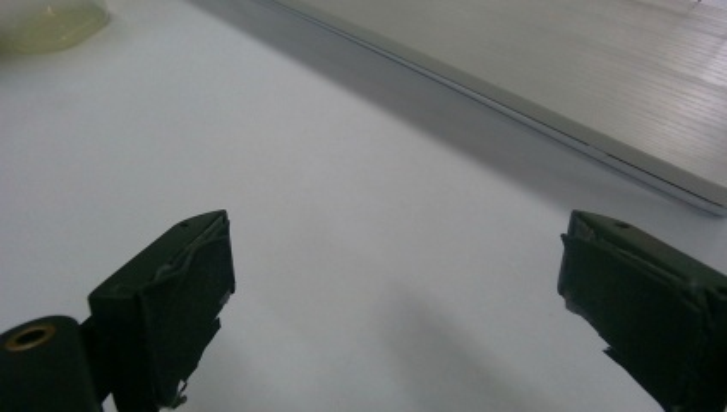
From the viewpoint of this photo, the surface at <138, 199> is 19.6cm away.
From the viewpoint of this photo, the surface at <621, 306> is 7.2cm away.
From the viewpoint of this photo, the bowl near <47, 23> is 28.7cm away.
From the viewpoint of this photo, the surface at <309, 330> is 15.2cm away.
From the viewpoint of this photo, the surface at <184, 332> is 7.0cm away.
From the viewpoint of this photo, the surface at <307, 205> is 18.8cm away.
